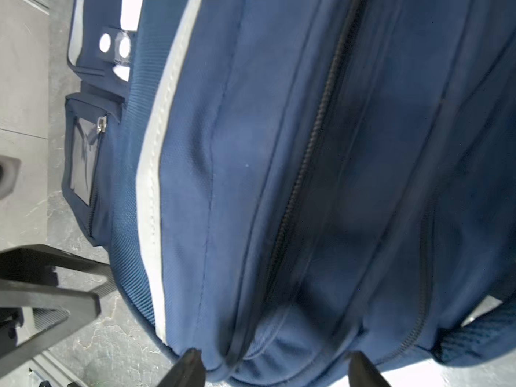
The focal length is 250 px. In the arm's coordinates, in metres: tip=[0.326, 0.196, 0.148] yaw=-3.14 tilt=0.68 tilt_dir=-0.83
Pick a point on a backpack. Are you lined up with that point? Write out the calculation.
Backpack: pixel (276, 168)
Going straight down, the gripper lands at: (357, 286)
Offset right in the picture ≈ 0.004 m
Offset up in the picture ≈ 0.067 m
Picture right, in the arm's axes = (cos(yaw), sin(yaw)) = (cos(-3.14), sin(-3.14)) = (-1.000, -0.002)
Picture up, in the arm's axes = (-sin(yaw), cos(yaw)) = (0.002, -1.000)
Move = offset right · picture right + offset up · picture up = 0.004 · (-1.000, -0.002) + 0.067 · (0.002, -1.000) = (-0.004, -0.067) m
Target = tip + move = (0.326, 0.196) + (-0.004, -0.067) = (0.322, 0.129) m
Distance to move = √((-0.004)² + (-0.067)²) = 0.067 m
Lined up (within 0.02 m)? 0.067 ≥ 0.02, so no
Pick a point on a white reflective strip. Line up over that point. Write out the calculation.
White reflective strip: pixel (149, 161)
Going straight down, the gripper lands at: (357, 286)
Offset right in the picture ≈ -0.059 m
Offset up in the picture ≈ 0.075 m
Picture right, in the arm's axes = (cos(yaw), sin(yaw)) = (cos(-3.14), sin(-3.14)) = (-1.000, -0.002)
Picture up, in the arm's axes = (-sin(yaw), cos(yaw)) = (0.002, -1.000)
Move = offset right · picture right + offset up · picture up = -0.059 · (-1.000, -0.002) + 0.075 · (0.002, -1.000) = (0.059, -0.075) m
Target = tip + move = (0.326, 0.196) + (0.059, -0.075) = (0.385, 0.121) m
Distance to move = √(0.059² + (-0.075)²) = 0.095 m
Already lined up (within 0.02 m)? 0.095 ≥ 0.02, so no
